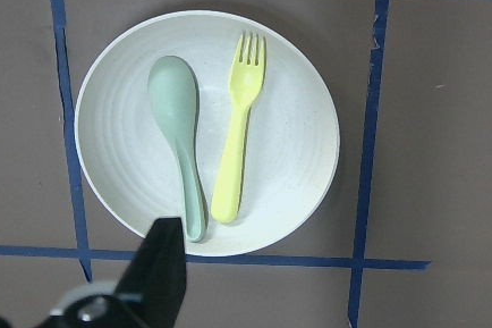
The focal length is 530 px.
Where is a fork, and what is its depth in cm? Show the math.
Position in the image: (251, 56)
Endpoints: (225, 221), (252, 35)
Size in pixels = sqrt((252 - 225)^2 + (221 - 35)^2) = 188 px
Real size: about 15.3 cm
Depth = focal length * real size / size in pixels = 530 * 15.3 / 188 = 43.1 cm
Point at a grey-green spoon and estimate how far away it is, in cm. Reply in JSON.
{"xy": [172, 85], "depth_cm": 39.3}
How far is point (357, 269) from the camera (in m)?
0.46
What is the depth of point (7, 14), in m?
0.39
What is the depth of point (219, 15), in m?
0.37
